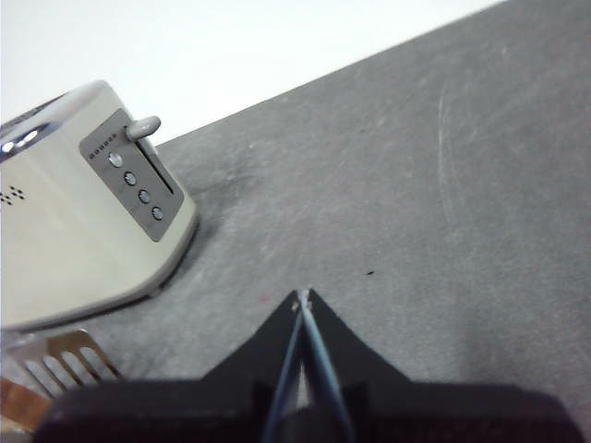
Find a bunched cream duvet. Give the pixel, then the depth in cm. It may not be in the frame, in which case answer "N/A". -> N/A
Depth estimate for the toaster located at (74, 221), please. Tell me briefly. It may not be in the frame, in which case answer "N/A". -> It's about 34.4cm away.
Point to a button, then give the depth in cm. It may not be in the frame, in which case answer "N/A". -> (115, 160), 37.0cm
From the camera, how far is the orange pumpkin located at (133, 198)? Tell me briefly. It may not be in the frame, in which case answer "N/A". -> N/A
